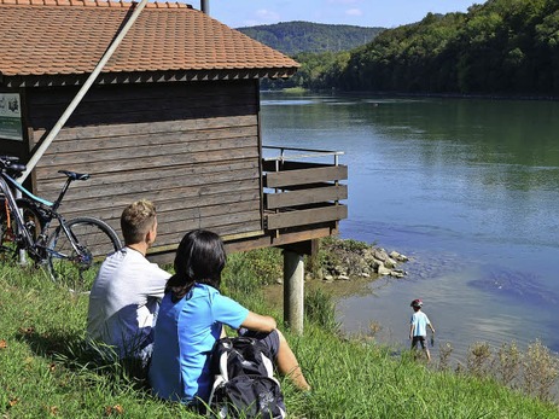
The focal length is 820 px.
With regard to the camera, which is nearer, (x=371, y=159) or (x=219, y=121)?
(x=219, y=121)

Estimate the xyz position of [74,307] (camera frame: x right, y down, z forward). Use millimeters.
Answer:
(-1682, 802, 6633)

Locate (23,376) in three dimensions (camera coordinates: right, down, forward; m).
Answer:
(-1.54, 1.00, 4.87)

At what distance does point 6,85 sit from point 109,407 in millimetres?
5560

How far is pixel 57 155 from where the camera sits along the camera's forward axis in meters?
9.77

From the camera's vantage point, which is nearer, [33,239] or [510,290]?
[33,239]

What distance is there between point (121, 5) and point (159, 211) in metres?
3.54

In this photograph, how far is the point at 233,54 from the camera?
11.0 m

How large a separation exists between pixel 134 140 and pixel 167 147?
18.7 inches

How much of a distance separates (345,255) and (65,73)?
15.4 metres

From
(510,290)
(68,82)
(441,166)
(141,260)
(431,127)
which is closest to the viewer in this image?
(141,260)

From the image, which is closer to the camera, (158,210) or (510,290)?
(158,210)

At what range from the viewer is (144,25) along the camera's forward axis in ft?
38.8

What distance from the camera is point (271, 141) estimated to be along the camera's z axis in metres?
45.5

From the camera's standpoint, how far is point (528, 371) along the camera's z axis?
12.6m

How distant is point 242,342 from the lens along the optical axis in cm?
452

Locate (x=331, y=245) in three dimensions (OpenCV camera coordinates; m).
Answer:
(1.55, 1.08, 24.50)

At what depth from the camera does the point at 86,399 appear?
4.59 meters

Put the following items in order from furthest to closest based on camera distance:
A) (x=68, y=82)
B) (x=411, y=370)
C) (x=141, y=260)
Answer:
(x=68, y=82)
(x=411, y=370)
(x=141, y=260)

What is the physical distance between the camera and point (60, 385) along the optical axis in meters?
4.82

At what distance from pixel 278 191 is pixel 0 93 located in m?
4.41

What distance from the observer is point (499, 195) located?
30405mm

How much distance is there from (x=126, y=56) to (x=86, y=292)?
376 cm
